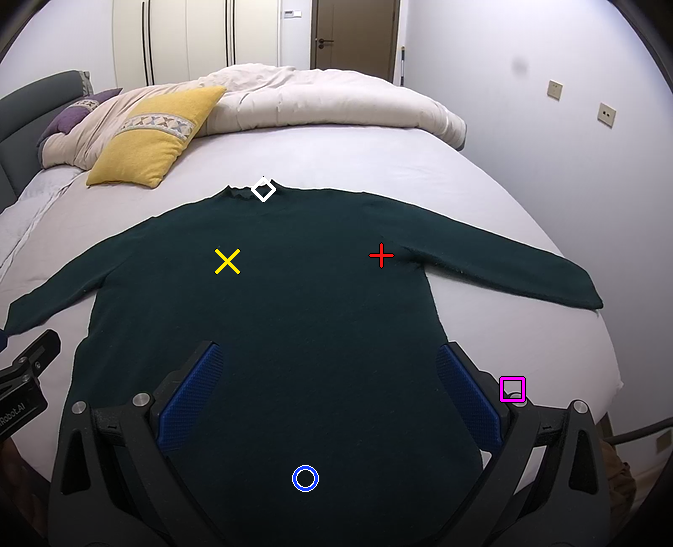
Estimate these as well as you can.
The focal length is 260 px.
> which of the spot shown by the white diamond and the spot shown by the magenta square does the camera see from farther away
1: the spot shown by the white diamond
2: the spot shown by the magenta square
1
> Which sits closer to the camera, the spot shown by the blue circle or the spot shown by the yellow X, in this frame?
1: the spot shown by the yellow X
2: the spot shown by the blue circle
2
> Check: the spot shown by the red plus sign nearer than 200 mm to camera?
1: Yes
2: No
2
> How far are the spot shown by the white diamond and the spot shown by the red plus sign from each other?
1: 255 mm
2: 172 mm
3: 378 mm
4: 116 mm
1
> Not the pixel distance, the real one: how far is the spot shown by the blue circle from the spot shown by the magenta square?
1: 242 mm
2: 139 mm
1
